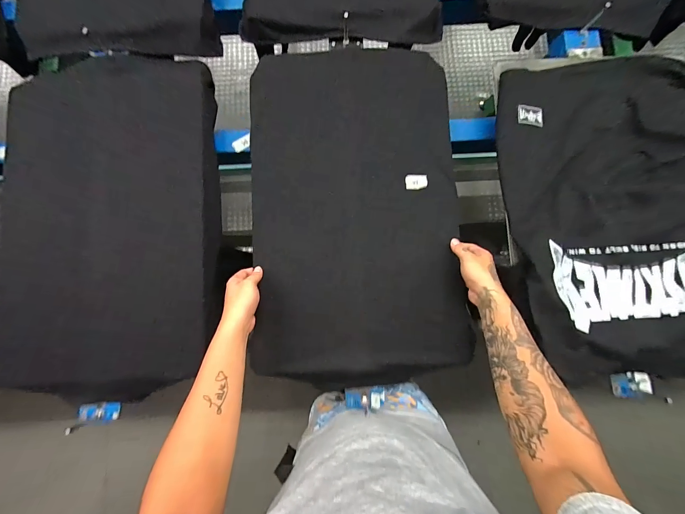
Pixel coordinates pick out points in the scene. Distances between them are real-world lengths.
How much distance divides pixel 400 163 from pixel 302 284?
322 mm

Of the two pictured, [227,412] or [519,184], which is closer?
[227,412]

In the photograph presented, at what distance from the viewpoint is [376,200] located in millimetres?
598

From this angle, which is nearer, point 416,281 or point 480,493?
point 480,493

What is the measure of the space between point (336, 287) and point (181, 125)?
1.472 ft

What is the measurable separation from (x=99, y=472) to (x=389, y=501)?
7.121 ft

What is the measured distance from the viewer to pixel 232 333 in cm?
44.9

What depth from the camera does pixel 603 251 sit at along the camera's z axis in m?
0.55

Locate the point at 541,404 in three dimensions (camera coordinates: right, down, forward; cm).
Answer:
(25.6, 19.0, 37.2)

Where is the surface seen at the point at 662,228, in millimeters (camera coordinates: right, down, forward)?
(618, -55, 561)

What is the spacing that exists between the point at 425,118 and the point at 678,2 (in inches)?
28.71

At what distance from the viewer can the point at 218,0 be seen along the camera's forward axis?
685 millimetres

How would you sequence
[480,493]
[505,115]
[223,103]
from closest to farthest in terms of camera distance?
[480,493] < [505,115] < [223,103]

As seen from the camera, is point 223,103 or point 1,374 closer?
point 1,374

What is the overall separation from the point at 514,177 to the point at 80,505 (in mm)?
2469

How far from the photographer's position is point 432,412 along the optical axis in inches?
22.77

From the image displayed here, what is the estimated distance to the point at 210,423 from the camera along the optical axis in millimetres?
375

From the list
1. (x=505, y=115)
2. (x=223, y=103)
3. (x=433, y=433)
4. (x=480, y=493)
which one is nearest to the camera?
(x=480, y=493)

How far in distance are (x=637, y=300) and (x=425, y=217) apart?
41.8cm

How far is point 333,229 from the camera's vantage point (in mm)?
597

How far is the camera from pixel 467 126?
695 mm

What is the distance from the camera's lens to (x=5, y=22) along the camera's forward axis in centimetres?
70.2

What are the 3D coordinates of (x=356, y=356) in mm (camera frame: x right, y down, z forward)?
(26, 191, 559)
